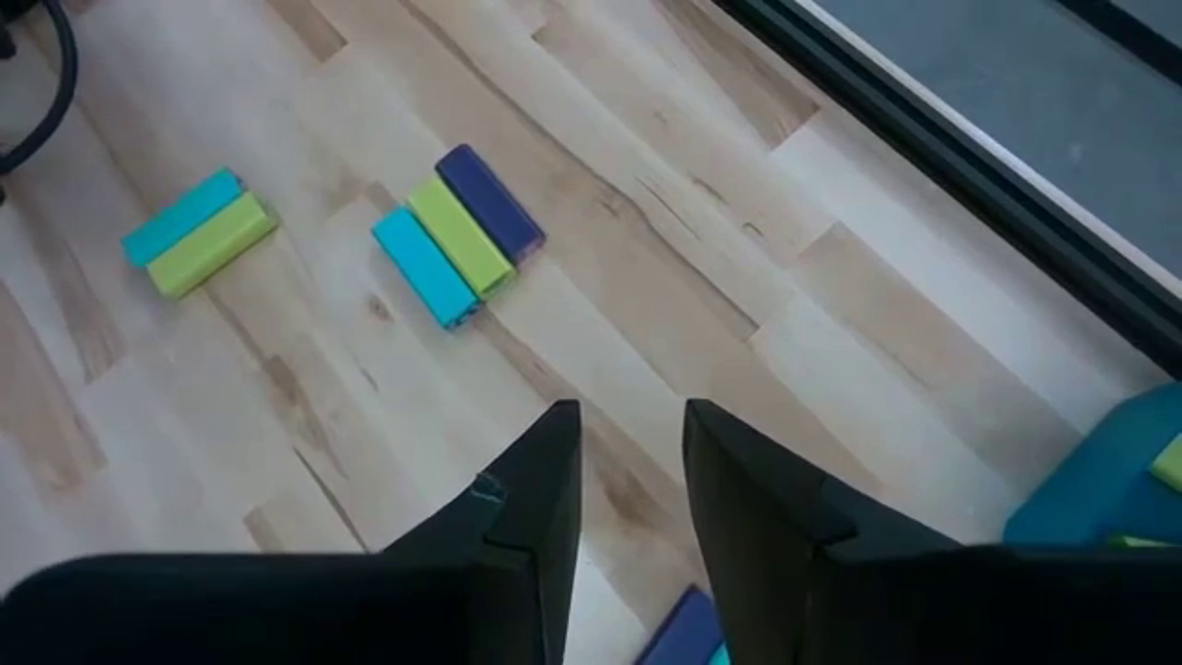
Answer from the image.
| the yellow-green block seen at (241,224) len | 0.08 m |
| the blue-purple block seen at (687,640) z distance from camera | 0.27 m |
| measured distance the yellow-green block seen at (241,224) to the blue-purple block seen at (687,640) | 0.33 m |
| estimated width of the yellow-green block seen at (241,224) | 0.03 m |
